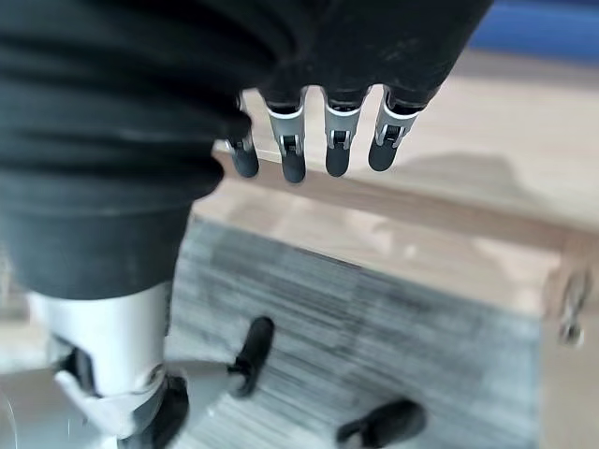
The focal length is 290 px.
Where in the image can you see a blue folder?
(547, 25)

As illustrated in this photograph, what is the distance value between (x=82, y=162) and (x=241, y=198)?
2.335ft

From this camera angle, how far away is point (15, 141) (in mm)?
70

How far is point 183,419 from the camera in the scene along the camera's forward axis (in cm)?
31.3

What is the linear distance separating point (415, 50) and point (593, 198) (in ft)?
0.854

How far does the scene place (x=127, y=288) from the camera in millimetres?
127

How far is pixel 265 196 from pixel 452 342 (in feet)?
1.739

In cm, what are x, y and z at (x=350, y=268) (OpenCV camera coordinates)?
(15.4, 7.3, 69.5)

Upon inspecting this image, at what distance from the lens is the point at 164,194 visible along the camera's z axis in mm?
88

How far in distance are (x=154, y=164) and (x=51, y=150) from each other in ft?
0.076

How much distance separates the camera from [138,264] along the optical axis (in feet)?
0.390

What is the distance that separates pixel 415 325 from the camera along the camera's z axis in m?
0.625

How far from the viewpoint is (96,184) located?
0.256ft

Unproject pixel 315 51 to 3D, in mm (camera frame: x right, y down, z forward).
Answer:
(6, -39, 62)

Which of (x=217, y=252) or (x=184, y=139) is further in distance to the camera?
(x=217, y=252)

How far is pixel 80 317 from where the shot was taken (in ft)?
0.442

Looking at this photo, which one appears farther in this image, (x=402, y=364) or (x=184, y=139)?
(x=402, y=364)

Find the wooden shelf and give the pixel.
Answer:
[486,168]

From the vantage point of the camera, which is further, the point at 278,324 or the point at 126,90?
the point at 278,324
